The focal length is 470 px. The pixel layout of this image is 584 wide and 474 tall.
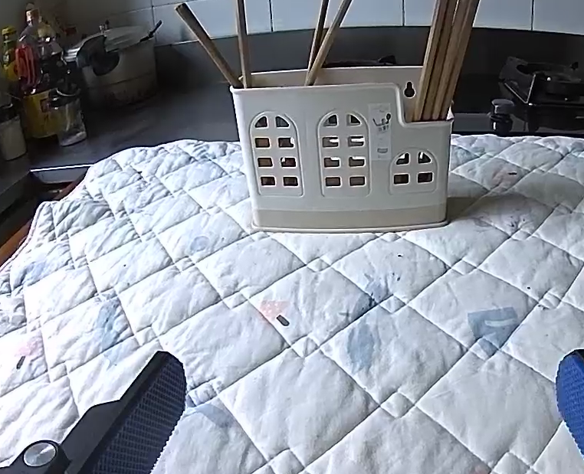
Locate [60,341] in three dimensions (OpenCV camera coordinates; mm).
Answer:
(-197, 86, 355)

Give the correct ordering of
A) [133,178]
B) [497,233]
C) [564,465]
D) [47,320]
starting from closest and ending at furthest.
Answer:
[564,465] < [47,320] < [497,233] < [133,178]

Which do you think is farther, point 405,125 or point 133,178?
point 133,178

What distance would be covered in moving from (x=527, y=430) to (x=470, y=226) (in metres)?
0.234

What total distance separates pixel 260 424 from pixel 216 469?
0.040m

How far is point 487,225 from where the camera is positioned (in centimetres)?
43.0

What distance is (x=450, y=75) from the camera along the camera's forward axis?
34.3cm

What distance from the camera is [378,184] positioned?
0.423 metres

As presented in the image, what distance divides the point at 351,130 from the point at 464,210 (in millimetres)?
155

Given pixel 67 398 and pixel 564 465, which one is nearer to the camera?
pixel 564 465

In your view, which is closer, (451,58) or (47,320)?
(451,58)

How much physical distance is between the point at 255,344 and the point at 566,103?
2.573ft

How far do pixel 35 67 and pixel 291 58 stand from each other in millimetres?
624

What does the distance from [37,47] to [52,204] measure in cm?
52.5

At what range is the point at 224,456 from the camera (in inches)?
9.93

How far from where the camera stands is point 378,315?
0.345 meters

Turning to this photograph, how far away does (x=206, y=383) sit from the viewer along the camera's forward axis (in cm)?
30.9

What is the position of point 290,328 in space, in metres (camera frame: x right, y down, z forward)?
(-0.002, 0.067, 0.344)

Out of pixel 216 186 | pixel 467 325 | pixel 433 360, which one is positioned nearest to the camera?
pixel 433 360

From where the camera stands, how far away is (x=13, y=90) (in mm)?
897

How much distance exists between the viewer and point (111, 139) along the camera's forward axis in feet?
2.877

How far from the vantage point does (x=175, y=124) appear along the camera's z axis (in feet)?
2.958

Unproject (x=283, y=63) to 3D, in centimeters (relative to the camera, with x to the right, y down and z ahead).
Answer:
(-3.1, -43.6, 114.1)
